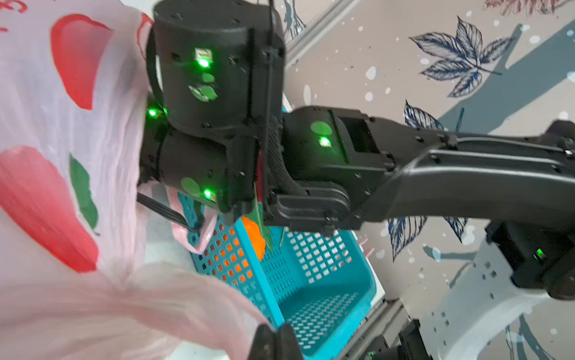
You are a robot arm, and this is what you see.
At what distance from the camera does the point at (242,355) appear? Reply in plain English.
The point at (242,355) sits 0.132 metres from the camera.

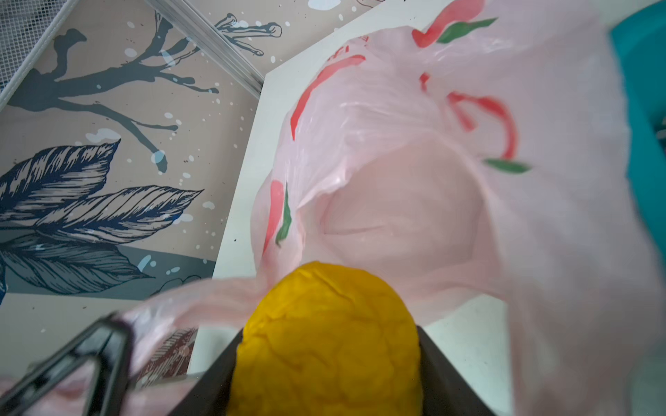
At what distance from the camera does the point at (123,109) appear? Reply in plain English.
The point at (123,109) sits 0.432 metres from the camera.

